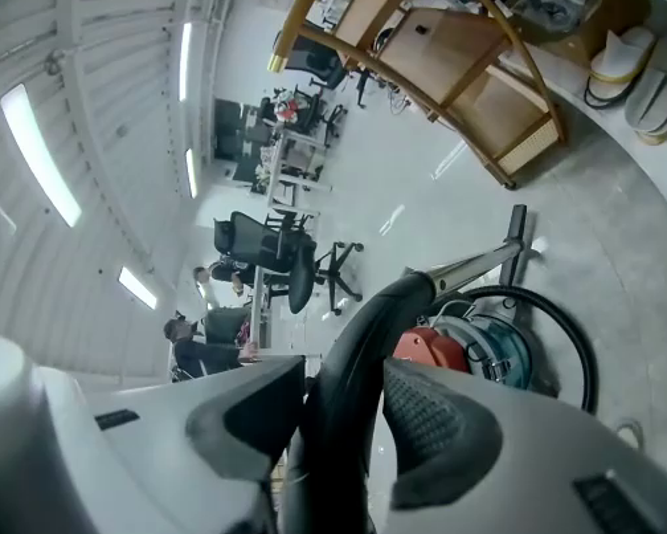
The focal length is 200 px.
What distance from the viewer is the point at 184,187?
12.637 ft

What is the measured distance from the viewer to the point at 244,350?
147.0cm

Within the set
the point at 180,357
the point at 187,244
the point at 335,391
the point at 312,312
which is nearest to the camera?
the point at 335,391

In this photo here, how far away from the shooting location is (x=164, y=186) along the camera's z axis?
3149 mm

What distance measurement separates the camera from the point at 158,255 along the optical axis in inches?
127.06

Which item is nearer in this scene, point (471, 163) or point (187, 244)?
point (471, 163)

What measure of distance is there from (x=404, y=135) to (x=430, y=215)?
0.665m

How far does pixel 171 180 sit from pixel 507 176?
16.818 ft

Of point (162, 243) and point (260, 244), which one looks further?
point (162, 243)

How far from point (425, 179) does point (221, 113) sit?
5483 mm

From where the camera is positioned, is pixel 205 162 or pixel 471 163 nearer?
pixel 471 163

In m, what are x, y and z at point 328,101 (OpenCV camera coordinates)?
(-0.118, -2.940, 2.961)

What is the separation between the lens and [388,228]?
1242mm

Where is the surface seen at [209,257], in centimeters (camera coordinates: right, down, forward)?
(-309.5, -22.3, 461.5)

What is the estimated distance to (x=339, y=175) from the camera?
2.250m

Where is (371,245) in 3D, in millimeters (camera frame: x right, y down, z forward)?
(271, -152, 1418)

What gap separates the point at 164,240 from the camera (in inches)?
136.87

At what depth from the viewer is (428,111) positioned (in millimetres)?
365

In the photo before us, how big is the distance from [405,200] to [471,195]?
17.62 inches

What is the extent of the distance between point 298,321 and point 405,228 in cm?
256.4

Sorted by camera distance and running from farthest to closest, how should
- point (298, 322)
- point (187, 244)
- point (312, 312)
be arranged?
point (187, 244) → point (298, 322) → point (312, 312)

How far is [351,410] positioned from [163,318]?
16.613 ft

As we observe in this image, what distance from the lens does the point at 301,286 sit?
4.495 ft
